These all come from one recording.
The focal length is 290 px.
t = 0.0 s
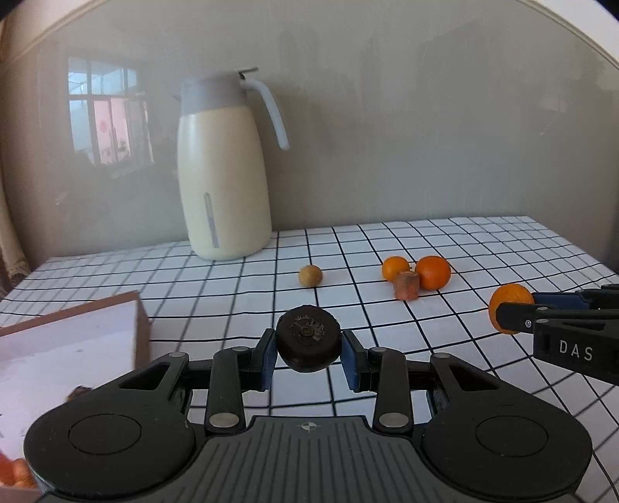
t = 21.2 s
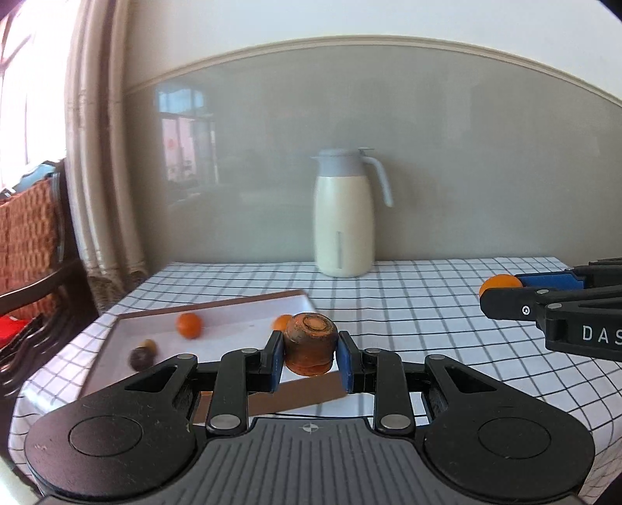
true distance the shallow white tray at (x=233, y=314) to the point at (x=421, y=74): 676 mm
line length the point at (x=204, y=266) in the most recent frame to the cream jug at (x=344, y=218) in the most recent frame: 402 mm
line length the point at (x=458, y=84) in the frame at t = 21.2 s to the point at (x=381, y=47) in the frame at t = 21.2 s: 205 mm
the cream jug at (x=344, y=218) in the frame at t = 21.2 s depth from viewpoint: 585 mm
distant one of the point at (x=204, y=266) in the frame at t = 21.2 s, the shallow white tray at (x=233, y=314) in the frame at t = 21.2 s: the point at (x=204, y=266) in the frame at t = 21.2 s
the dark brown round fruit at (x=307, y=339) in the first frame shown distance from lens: 132 mm
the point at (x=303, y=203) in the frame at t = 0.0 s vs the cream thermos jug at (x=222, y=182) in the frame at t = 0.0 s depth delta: 144 mm
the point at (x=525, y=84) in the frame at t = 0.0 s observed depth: 404 mm
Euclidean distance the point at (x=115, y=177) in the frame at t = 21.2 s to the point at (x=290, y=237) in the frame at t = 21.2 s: 524 mm
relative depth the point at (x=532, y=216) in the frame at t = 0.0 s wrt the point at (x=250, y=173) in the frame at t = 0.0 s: 167 mm
